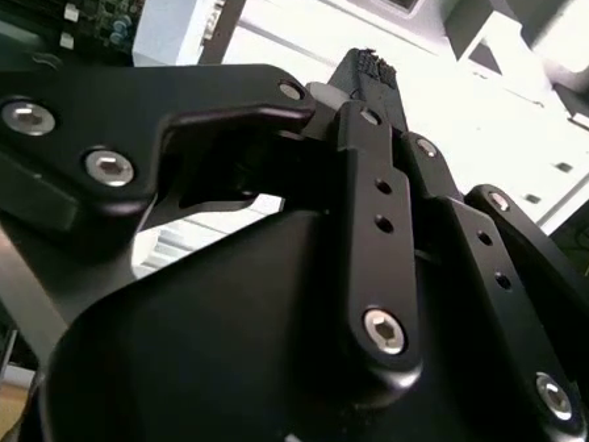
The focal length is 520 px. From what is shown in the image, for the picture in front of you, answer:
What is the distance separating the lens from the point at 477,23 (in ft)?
0.984

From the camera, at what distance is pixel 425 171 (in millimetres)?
123

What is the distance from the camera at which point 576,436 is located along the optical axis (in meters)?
0.072

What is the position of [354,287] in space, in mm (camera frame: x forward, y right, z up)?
(75, 9, -9)

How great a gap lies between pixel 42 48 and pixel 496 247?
0.332m

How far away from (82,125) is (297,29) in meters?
0.295

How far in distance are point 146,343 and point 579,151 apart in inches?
16.91

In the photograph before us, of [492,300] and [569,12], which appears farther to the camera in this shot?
[569,12]

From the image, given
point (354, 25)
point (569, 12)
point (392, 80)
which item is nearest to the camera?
point (392, 80)

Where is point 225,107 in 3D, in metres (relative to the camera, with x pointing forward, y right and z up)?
(0.100, -0.013, 0.022)

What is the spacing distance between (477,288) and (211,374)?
50 millimetres

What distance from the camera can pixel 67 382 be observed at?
59mm

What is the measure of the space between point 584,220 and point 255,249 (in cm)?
171.6

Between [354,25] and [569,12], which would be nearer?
[569,12]

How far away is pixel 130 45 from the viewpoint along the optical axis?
0.341 metres

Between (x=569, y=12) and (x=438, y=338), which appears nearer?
(x=438, y=338)

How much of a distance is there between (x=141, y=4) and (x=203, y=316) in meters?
0.305

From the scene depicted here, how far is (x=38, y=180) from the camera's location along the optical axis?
0.070 meters

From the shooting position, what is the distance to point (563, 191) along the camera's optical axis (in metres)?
0.436

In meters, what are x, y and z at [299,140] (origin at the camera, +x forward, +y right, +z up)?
(0.116, 0.001, 0.018)

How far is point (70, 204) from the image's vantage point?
70 millimetres

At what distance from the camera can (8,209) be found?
0.245 ft

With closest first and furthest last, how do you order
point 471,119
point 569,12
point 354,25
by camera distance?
point 569,12, point 354,25, point 471,119
